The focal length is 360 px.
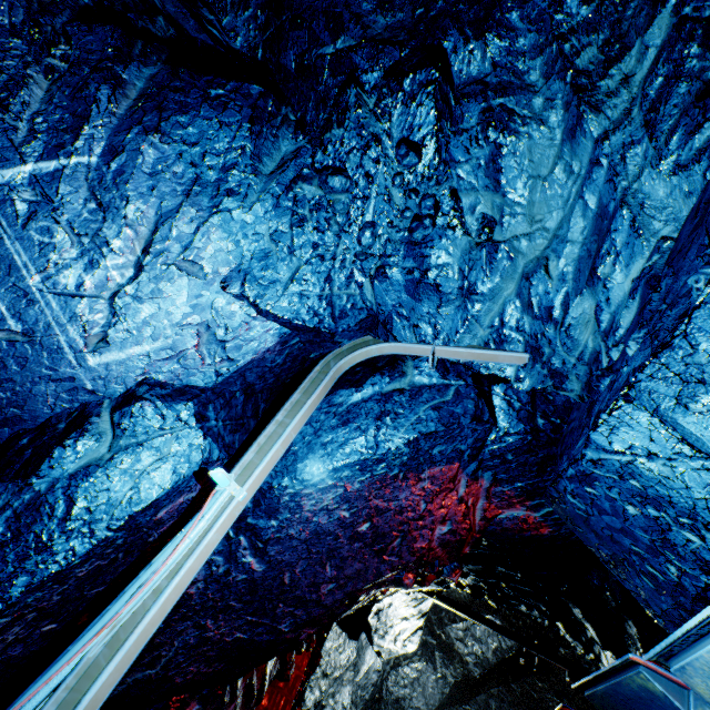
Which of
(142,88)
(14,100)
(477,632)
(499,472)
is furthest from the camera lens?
(477,632)

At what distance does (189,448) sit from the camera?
2.74m

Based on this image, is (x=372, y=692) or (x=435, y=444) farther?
(x=372, y=692)

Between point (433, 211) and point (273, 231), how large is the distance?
4.07 ft

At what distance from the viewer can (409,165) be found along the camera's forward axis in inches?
98.0

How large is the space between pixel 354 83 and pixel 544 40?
3.81 feet

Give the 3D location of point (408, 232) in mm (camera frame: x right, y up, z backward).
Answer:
(417, 949, -2748)

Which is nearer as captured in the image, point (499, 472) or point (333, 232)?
point (333, 232)

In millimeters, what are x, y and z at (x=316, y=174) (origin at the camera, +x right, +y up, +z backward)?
(-297, 1399, -2756)

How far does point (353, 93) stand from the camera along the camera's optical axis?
7.95 ft

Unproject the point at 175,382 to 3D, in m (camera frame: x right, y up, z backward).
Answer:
(-1.44, -0.22, -2.86)

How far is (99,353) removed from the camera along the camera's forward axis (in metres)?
2.55

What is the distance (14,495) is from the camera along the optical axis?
7.31 feet

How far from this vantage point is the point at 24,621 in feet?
7.30

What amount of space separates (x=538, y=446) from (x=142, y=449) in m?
3.18

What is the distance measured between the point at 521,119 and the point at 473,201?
0.55 m

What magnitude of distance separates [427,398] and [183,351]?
2.04m

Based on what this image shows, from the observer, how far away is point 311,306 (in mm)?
3012

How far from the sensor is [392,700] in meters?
13.4

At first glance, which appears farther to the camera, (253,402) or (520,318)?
(253,402)

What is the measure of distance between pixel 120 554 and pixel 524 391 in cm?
342

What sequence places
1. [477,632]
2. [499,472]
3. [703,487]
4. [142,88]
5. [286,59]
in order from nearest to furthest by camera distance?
[703,487]
[142,88]
[286,59]
[499,472]
[477,632]

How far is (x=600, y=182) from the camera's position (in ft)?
6.95
